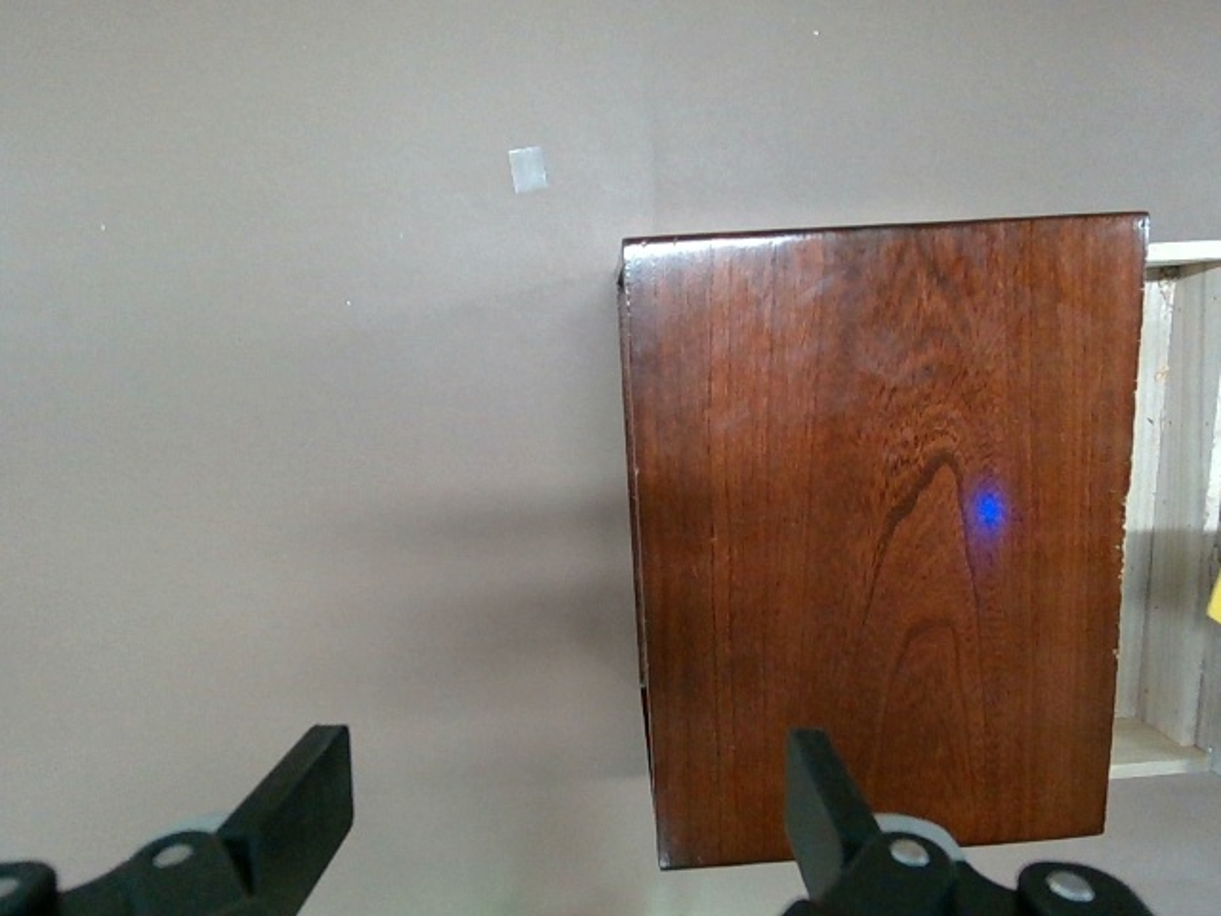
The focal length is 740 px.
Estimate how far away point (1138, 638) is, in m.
0.489
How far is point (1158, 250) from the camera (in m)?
0.395
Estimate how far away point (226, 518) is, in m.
0.580
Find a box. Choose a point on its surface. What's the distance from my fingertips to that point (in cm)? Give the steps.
Where the fingertips would meet: pixel (570, 746), depth ≈ 16.4 cm
Box: pixel (878, 533), depth ≈ 38.0 cm
Forward = object depth − fingertip depth = 38.0 − 16.4 = 21.6 cm
Right of the fingertips ≈ 14.5 cm
Down from the fingertips ≈ -2.8 cm
Distance = √(forward² + right² + down²) = √(21.6² + 14.5² + (-2.8)²) = 26.2 cm
